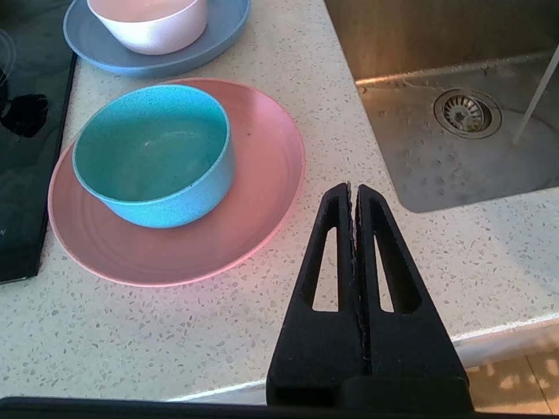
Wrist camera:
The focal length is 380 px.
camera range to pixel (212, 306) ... 27.9 cm.
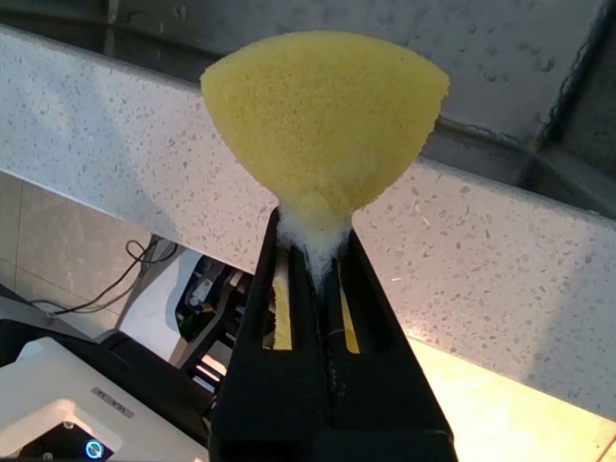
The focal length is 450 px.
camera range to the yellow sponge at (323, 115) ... 9.7 cm.
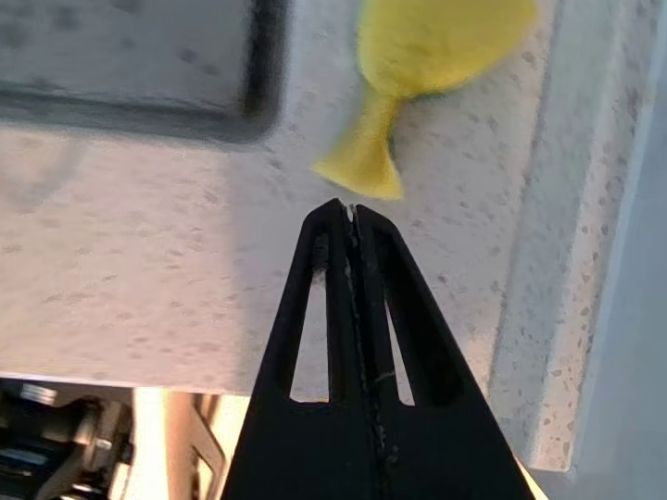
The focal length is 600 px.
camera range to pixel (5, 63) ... 41.8 cm.
